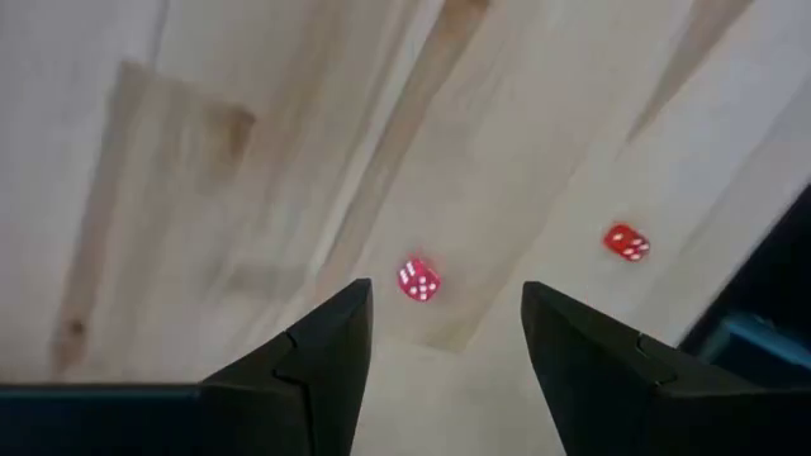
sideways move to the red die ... Left 6 millimetres.
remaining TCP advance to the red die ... 75 millimetres.
